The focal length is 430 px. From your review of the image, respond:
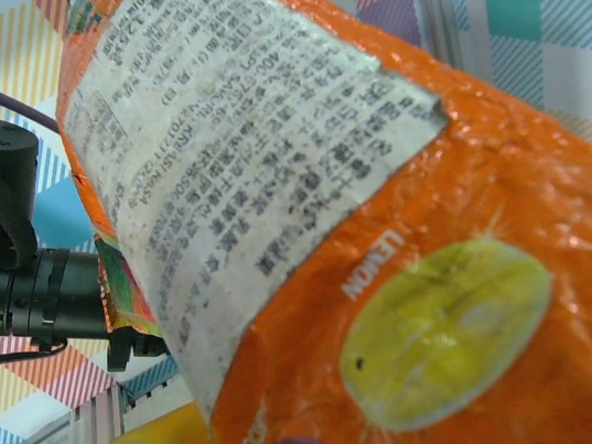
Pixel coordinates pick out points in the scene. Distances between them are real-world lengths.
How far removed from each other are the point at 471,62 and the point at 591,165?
690 mm

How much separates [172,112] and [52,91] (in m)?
0.53

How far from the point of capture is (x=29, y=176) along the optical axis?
0.783 ft

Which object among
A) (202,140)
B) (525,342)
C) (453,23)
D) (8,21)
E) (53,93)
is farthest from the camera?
(453,23)

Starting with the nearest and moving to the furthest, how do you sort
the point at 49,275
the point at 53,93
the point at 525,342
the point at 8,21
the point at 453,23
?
the point at 525,342, the point at 49,275, the point at 8,21, the point at 53,93, the point at 453,23

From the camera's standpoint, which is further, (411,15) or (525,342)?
(411,15)

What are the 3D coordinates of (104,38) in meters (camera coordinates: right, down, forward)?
(-0.034, -0.032, 0.078)

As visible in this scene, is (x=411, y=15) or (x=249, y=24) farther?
(x=411, y=15)

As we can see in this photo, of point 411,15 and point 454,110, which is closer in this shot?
point 454,110

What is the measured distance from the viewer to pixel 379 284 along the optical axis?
0.05m

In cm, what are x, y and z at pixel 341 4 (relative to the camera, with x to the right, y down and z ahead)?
(6.1, -29.3, 59.1)

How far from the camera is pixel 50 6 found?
47.2cm

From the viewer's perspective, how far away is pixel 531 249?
1.73 inches

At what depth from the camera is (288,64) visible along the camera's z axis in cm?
6.2

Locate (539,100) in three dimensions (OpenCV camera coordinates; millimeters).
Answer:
(327, -163, 571)

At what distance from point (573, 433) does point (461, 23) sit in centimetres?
70.0

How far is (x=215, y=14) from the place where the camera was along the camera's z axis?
0.07 metres

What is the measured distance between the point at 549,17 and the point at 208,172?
1.896 feet

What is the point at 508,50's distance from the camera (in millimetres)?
574

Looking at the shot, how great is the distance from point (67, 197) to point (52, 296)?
34.5cm

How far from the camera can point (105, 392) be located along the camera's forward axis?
0.73 metres

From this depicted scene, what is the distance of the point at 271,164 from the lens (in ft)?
0.18

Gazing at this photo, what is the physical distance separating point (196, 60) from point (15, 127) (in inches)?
9.26
